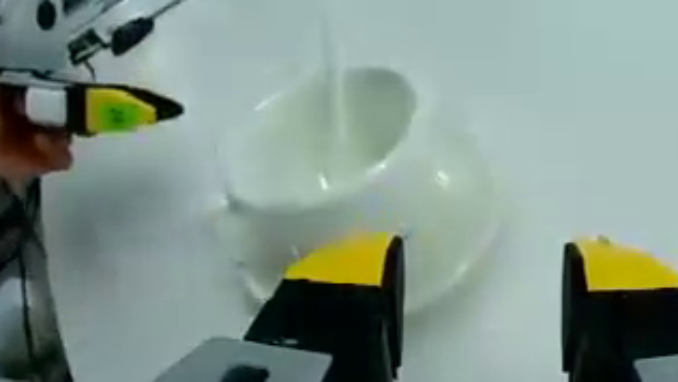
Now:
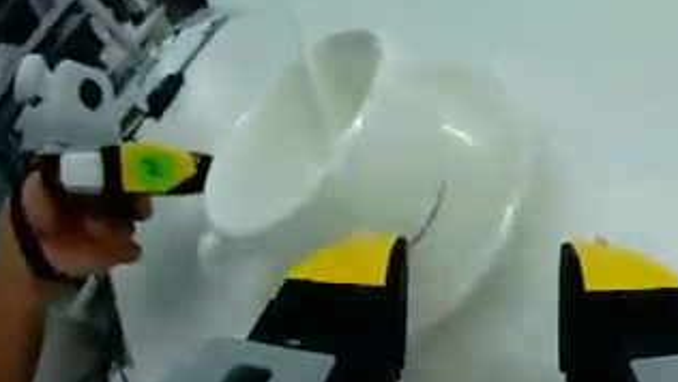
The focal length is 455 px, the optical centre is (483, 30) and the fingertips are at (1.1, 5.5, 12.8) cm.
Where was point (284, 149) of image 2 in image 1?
[289, 141]
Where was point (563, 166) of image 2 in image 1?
[527, 224]
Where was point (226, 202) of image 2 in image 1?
[246, 181]
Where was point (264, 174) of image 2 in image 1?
[280, 161]
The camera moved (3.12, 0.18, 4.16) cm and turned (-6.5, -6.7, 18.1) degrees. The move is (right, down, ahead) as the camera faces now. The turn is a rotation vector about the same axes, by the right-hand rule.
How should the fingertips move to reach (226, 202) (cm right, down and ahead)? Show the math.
Same point in image 1: (246, 181)
Lens distortion: too large to triangulate
Depth ≈ 13.9 cm
Right of the camera ≈ -9.4 cm
Down from the camera ≈ 6.4 cm
From the fingertips = (right, down, depth) - fingertips = (-9.4, 6.4, 13.9) - (1.1, 5.5, 12.8) = (-10.5, 0.9, 1.1) cm
Between the fingers? no
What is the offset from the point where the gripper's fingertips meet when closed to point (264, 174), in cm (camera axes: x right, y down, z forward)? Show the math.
Same point in image 1: (280, 161)
Lens distortion: too large to triangulate
Depth ≈ 15.7 cm
Right of the camera ≈ -8.5 cm
Down from the camera ≈ 5.7 cm
From the fingertips = (right, down, depth) - fingertips = (-8.5, 5.7, 15.7) - (1.1, 5.5, 12.8) = (-9.6, 0.2, 2.9) cm
Between the fingers? no
